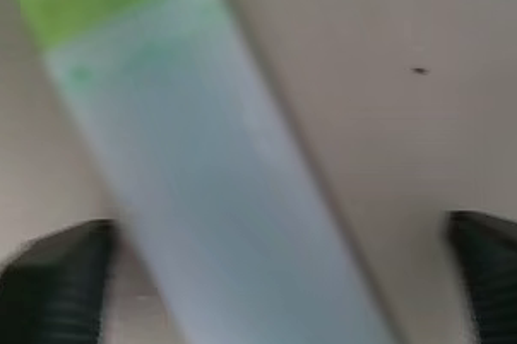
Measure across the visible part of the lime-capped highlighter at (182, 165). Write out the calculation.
Actual span ~ 2.4 cm
Endpoints: (117, 198), (281, 116)
Span in pixels = sqrt((281 - 117)**2 + (198 - 116)**2) = 183 px
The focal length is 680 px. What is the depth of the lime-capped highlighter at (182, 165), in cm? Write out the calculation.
Depth = focal length * actual span / span in pixels = 680 * 2.4 / 183 = 8.9 cm
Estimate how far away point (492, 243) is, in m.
0.08
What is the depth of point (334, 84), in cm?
9.4
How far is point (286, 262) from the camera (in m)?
0.09
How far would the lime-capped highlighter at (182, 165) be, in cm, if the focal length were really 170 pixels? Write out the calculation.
Depth = focal length * actual span / span in pixels = 170 * 2.4 / 183 = 2.2 cm
